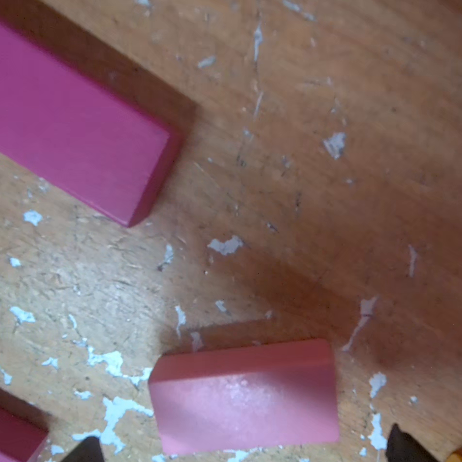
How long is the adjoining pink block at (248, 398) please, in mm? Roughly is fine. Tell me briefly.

It's about 61mm long.

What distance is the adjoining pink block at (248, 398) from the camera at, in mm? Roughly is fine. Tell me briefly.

It's 109mm away.

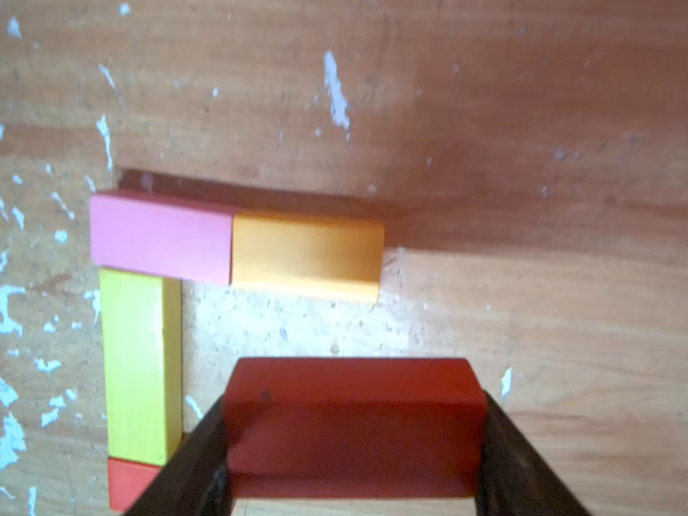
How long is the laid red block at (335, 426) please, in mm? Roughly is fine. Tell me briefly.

It's about 58mm long.

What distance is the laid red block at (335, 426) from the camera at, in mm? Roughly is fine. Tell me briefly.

It's 79mm away.

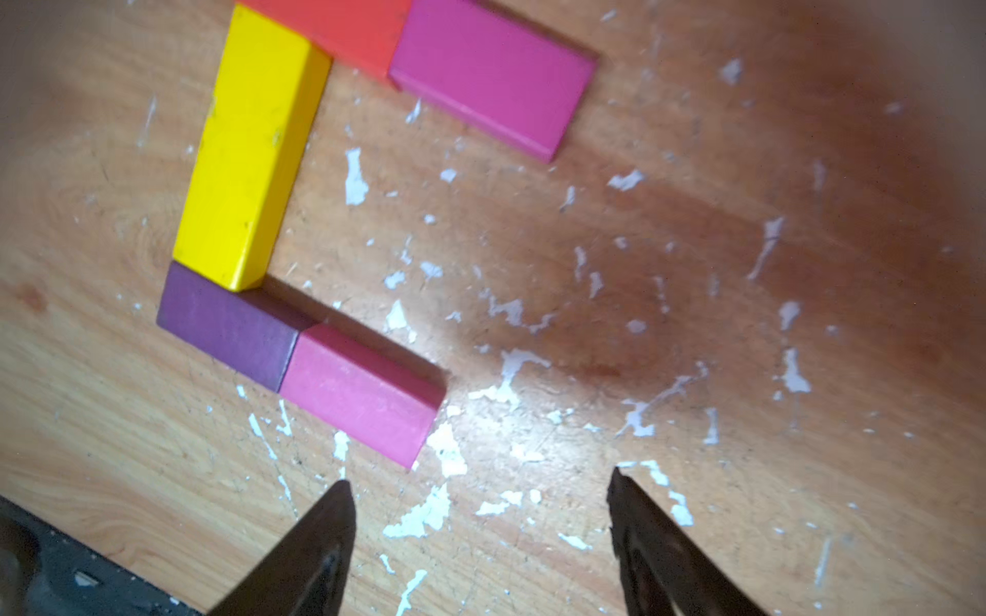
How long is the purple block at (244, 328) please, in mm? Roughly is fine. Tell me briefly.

It's about 61mm long.

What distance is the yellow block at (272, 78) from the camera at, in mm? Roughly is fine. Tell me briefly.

It's 124mm away.

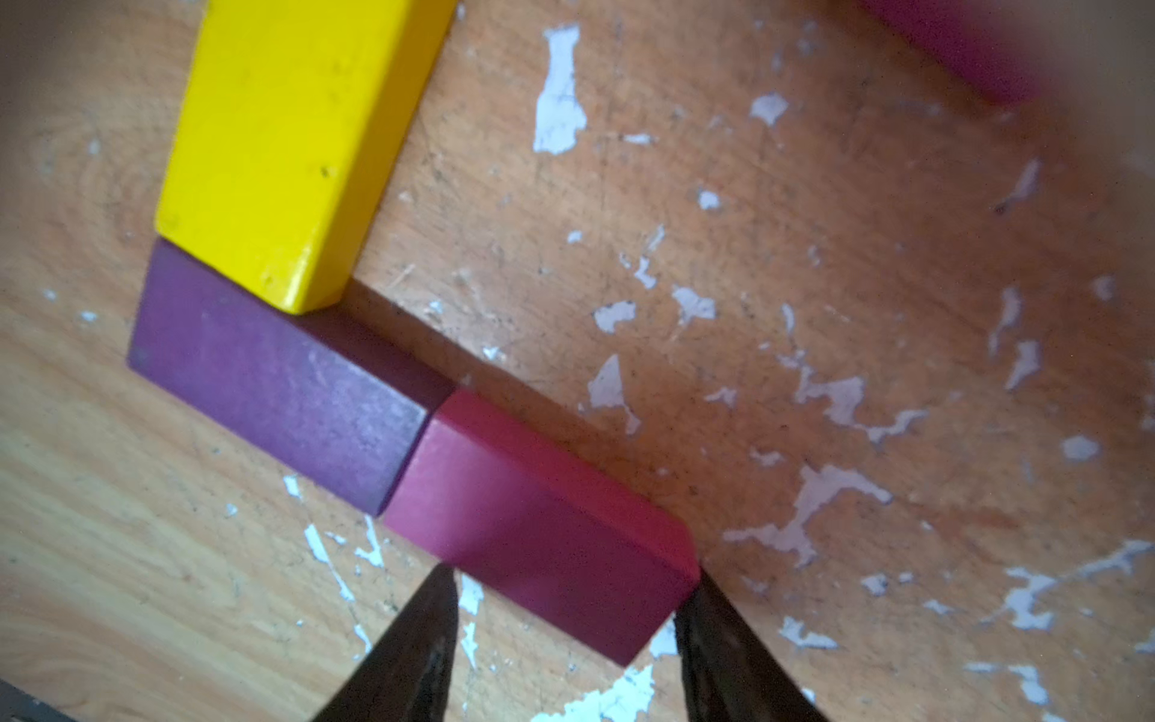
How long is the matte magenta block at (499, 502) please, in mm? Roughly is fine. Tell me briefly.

It's about 60mm long.

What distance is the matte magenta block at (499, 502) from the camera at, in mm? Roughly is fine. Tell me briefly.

It's 81mm away.

